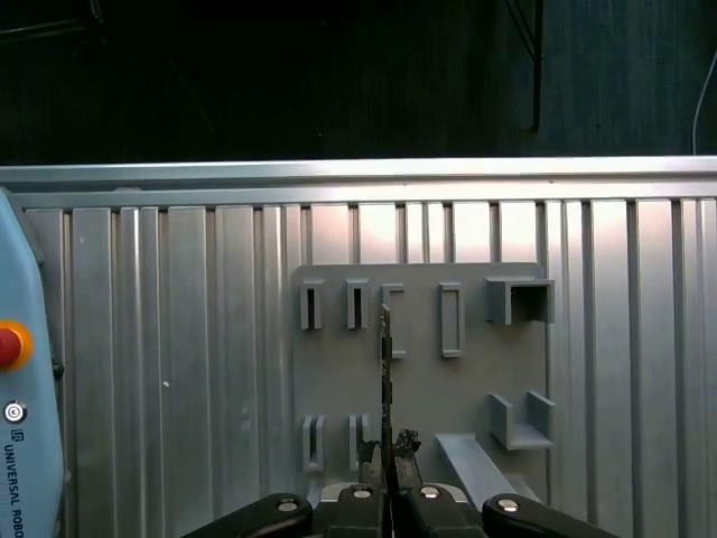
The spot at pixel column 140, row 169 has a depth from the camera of 14 inches.
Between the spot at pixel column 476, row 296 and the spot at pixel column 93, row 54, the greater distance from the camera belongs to the spot at pixel column 93, row 54.
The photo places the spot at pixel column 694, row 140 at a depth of 48 inches.
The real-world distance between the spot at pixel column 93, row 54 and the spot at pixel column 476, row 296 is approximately 50 inches.
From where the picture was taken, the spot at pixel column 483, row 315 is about 14 inches away.
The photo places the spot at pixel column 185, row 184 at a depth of 14 inches.
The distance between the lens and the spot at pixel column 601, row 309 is 15 inches.
